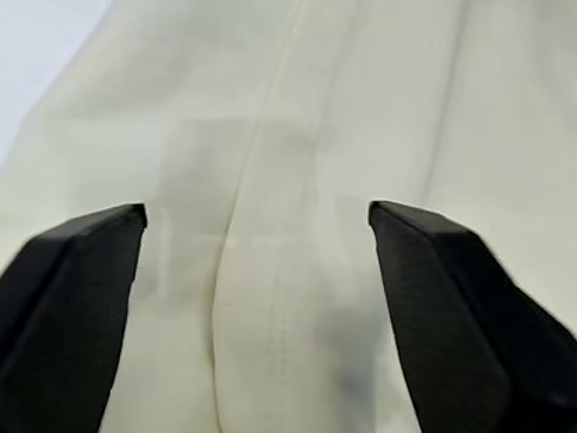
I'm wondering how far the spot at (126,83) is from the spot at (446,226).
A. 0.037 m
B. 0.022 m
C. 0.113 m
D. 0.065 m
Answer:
C.
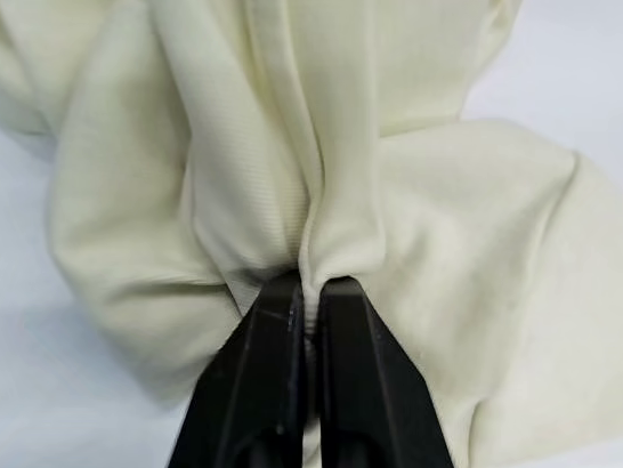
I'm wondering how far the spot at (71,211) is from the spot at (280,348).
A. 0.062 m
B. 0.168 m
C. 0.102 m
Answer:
A.
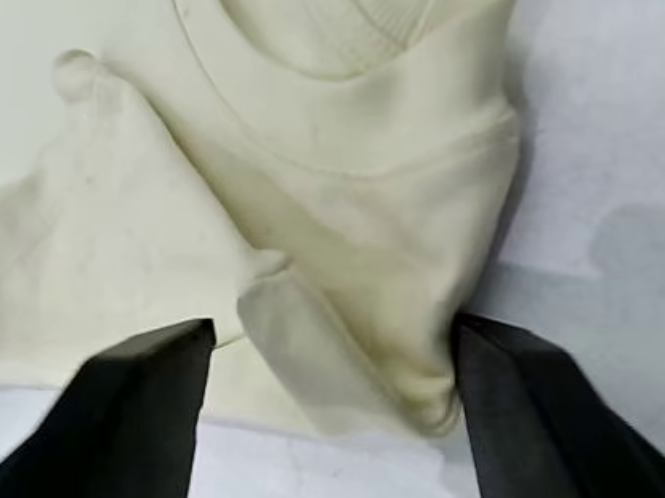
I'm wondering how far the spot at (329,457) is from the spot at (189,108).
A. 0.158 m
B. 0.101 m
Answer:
B.
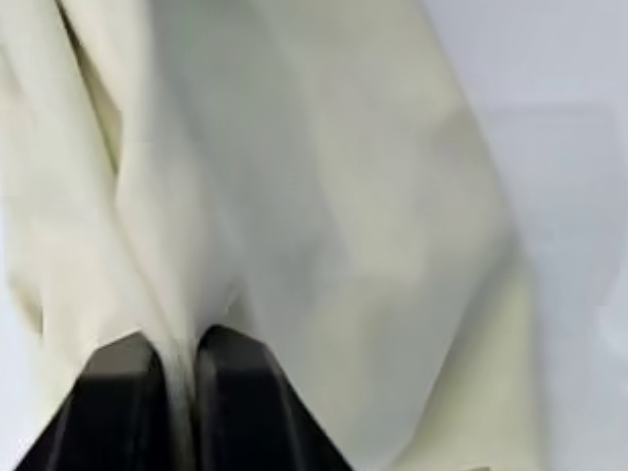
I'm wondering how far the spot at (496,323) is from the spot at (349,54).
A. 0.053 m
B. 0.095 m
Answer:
B.
